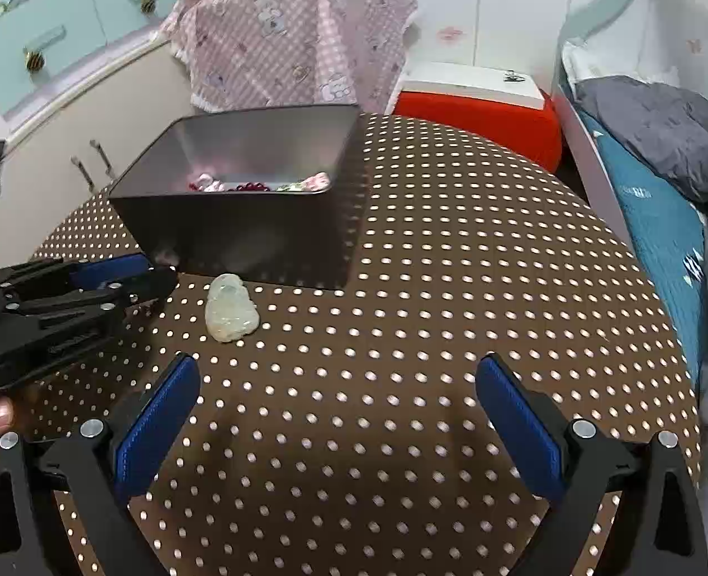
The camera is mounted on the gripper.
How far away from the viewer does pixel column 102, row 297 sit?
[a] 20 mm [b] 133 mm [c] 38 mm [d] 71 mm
b
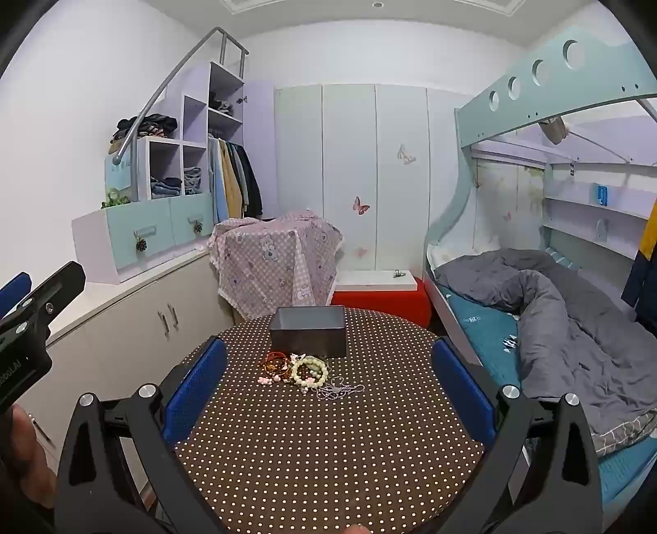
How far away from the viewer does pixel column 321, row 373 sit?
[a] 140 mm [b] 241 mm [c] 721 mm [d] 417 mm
d
